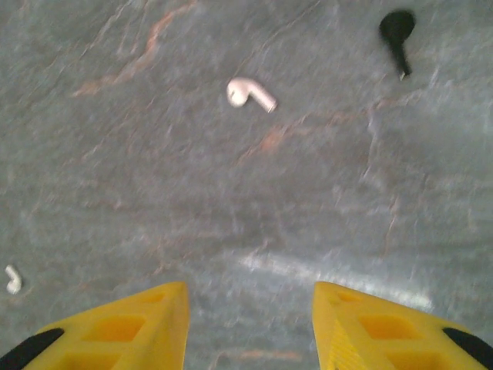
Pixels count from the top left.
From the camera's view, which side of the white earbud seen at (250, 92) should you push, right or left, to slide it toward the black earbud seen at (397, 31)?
Left
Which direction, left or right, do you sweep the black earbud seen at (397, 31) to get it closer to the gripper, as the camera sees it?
Left
